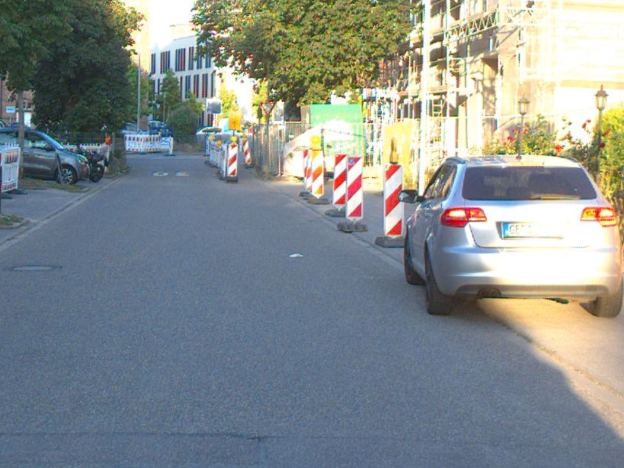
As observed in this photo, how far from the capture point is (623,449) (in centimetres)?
702

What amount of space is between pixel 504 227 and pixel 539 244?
0.33 metres

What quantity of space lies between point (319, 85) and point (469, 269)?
3804 cm

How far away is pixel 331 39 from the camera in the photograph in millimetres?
46517

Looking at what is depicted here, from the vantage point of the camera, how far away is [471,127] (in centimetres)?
4476

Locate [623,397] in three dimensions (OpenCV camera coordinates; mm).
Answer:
(2021, 1000, 8518)

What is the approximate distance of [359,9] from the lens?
46.7m

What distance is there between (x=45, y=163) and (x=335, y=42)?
45.3 ft

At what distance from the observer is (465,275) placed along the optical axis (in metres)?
11.1

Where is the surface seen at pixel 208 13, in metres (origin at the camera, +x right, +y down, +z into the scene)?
(-4.16, -8.39, 50.08)

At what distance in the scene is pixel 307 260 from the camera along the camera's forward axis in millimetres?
16847

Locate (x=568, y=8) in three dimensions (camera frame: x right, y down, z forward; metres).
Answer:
(7.16, -6.01, 35.58)

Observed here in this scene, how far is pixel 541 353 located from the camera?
10207 millimetres

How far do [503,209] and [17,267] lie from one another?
6.78m

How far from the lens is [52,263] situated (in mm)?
15978

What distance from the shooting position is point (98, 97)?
159 feet

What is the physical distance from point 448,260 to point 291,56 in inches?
1447
